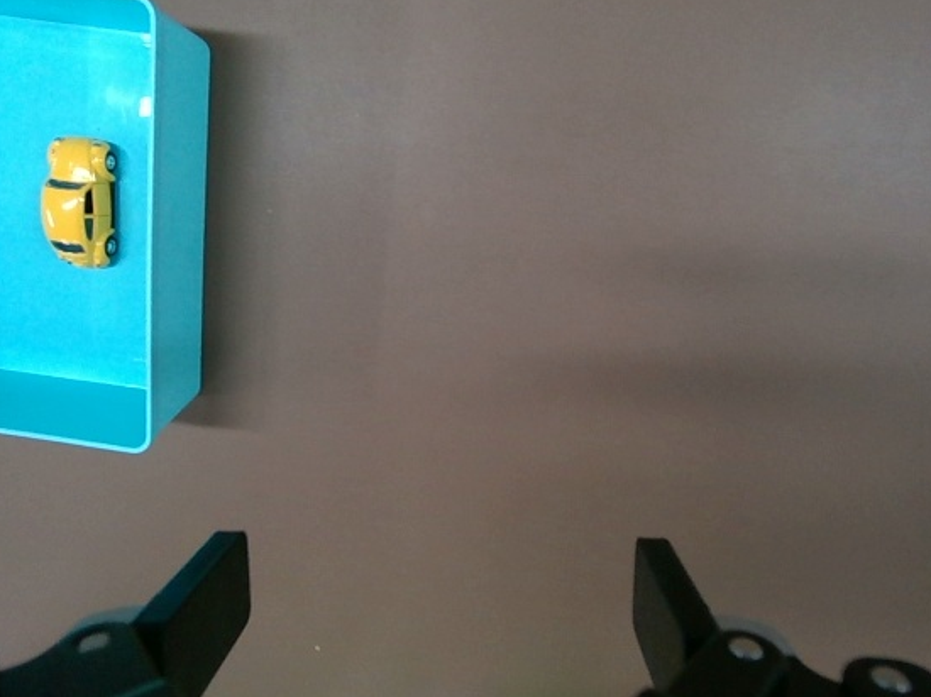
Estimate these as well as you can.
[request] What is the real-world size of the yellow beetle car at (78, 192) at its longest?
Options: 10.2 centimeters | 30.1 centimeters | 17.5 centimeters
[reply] 10.2 centimeters
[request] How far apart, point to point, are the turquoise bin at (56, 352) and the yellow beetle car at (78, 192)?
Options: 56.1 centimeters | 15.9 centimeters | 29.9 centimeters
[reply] 15.9 centimeters
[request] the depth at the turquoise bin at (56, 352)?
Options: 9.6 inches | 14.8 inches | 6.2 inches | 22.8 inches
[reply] 22.8 inches
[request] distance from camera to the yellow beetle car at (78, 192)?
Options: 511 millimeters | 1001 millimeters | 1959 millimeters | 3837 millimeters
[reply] 511 millimeters
